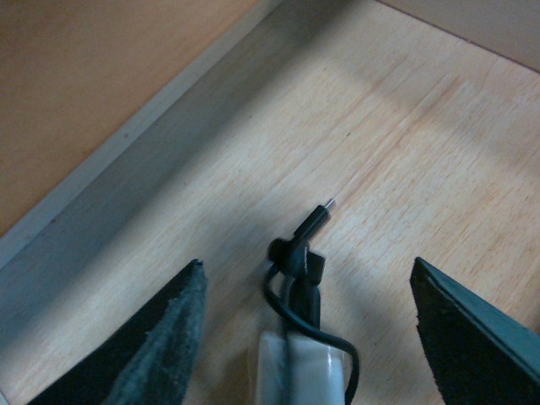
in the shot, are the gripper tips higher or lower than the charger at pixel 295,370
higher
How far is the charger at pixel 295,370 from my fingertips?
5.1 centimetres
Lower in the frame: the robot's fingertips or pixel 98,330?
pixel 98,330
